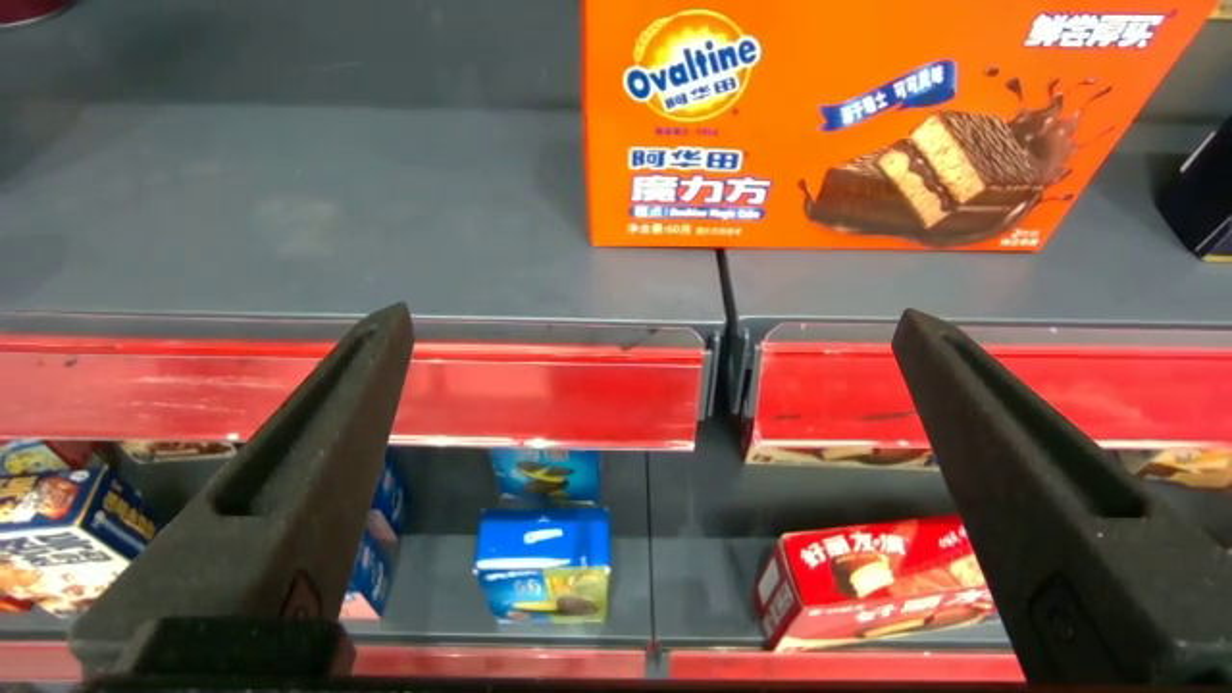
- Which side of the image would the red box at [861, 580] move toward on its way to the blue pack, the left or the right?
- Left.
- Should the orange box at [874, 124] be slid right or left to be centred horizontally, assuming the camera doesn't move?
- Left.
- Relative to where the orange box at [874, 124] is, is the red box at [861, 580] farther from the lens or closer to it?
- Farther.
